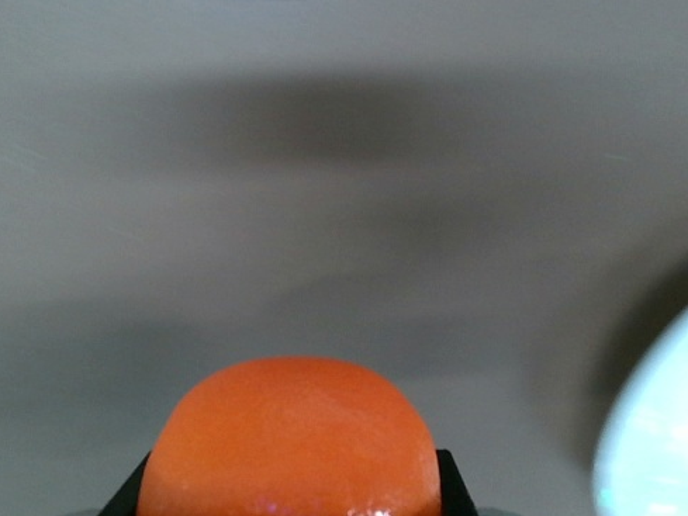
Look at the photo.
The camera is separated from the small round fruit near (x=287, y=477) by 11.1 centimeters.
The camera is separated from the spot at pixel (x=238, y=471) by 11.2 centimeters.
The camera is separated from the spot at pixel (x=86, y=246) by 20.5 centimeters.
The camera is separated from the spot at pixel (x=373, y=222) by 21.6 centimeters.
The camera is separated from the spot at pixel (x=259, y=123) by 19.5 centimeters.
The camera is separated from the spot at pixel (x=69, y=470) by 24.9 centimeters.
